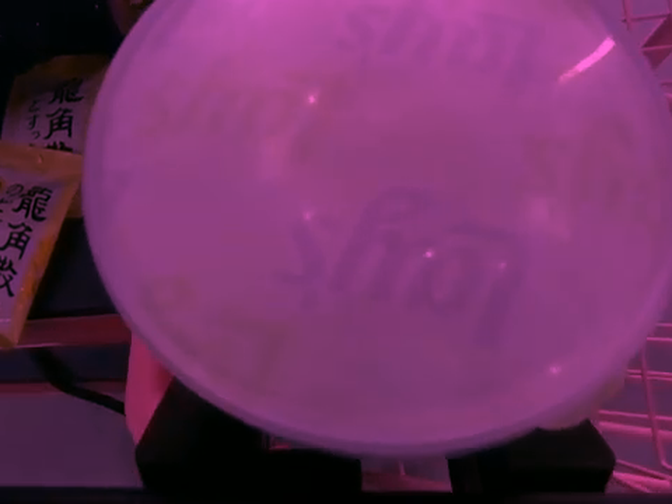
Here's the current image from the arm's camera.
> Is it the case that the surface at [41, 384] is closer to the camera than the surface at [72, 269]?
no
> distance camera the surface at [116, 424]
91.6cm
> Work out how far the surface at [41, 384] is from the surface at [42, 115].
65.3cm
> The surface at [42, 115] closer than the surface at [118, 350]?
yes
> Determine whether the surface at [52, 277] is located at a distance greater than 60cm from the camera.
no
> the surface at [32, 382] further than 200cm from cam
no
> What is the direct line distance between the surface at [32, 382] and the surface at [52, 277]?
61.7cm
